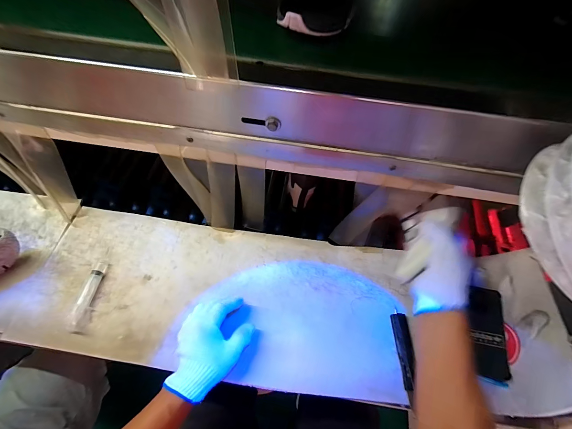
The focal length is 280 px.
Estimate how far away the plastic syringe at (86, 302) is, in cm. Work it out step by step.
Edge pixels: (99, 262), (74, 333)
Physical size ≈ 14.2 cm
Apparent size = √((99 − 74)² + (333 − 262)²) = 75 px
Distance = focal length × physical size ÷ apparent size = 280 × 14.2 ÷ 75 = 53.0 cm
